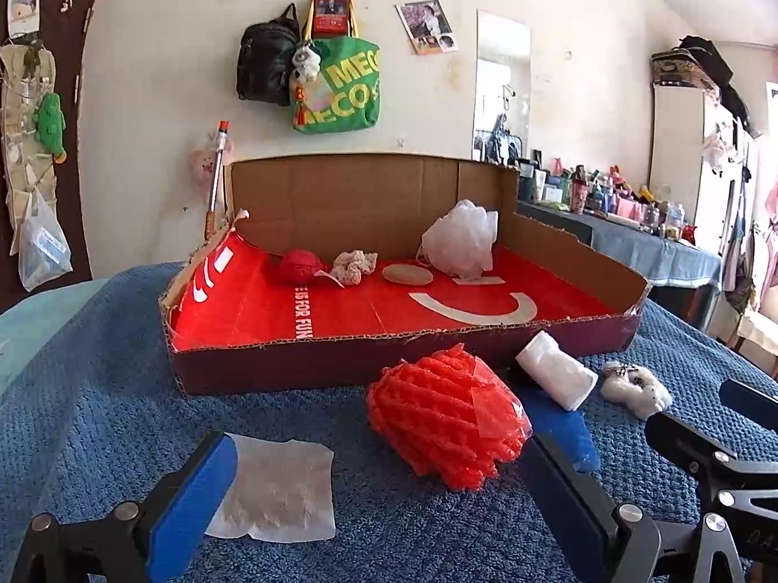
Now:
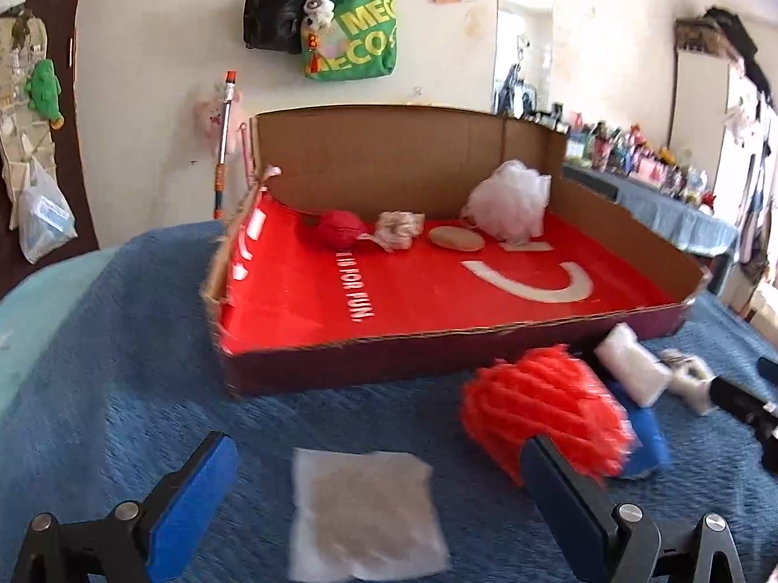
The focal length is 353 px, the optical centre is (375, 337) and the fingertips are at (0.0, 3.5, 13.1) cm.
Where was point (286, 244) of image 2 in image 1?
[248, 278]
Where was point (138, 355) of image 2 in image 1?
[112, 362]
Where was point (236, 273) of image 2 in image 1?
[197, 296]
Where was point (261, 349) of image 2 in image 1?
[201, 347]
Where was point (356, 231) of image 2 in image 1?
[312, 268]
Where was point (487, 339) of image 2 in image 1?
[398, 346]
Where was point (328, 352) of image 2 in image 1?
[253, 351]
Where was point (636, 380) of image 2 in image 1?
[558, 384]
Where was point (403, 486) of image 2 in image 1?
[307, 468]
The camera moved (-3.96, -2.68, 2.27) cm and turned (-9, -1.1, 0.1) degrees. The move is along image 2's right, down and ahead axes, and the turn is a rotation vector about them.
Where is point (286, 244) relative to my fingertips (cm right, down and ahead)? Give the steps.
Match in image 1: (248, 278)
Lens distortion: too large to triangulate
Estimated depth ~ 29.3 cm
Right of the camera ~ -7.8 cm
Down from the camera ~ -8.1 cm
From the fingertips = (right, down, depth) - fingertips = (-7.8, -8.1, 29.3) - (0.0, 3.5, 13.1) = (-7.8, -11.6, 16.2) cm
Would closing now pinch that exact spot? no
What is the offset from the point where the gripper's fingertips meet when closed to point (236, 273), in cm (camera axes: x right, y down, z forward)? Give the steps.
Match in image 1: (197, 296)
Lens distortion: too large to triangulate
Estimated depth ~ 21.0 cm
Right of the camera ~ -8.9 cm
Down from the camera ~ -4.1 cm
From the fingertips = (right, down, depth) - fingertips = (-8.9, -4.1, 21.0) - (0.0, 3.5, 13.1) = (-8.9, -7.6, 7.9) cm
Would closing now pinch that exact spot? no
